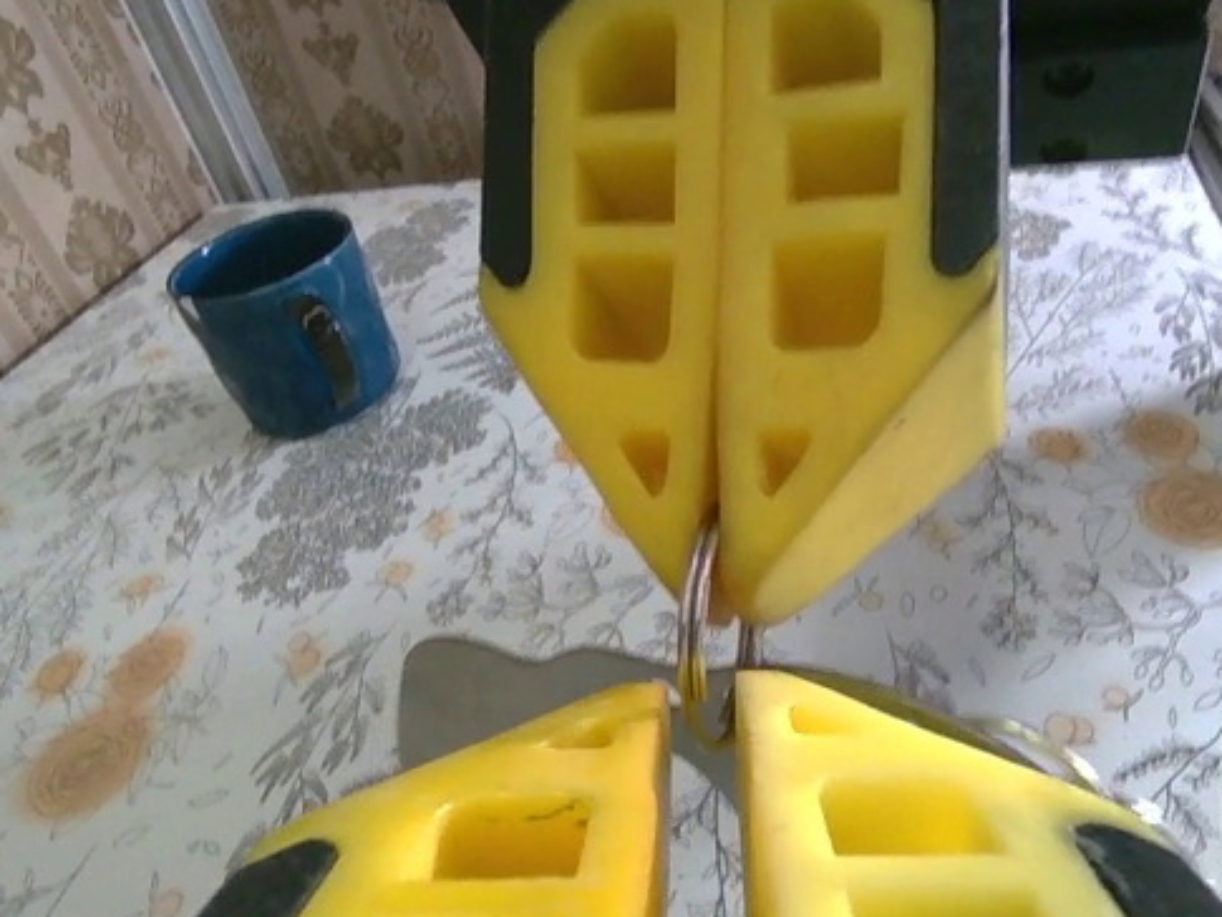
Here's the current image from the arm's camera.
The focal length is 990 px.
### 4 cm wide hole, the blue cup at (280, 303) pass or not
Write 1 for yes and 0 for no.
0

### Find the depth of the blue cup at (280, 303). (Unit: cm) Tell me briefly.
About 43.7 cm.

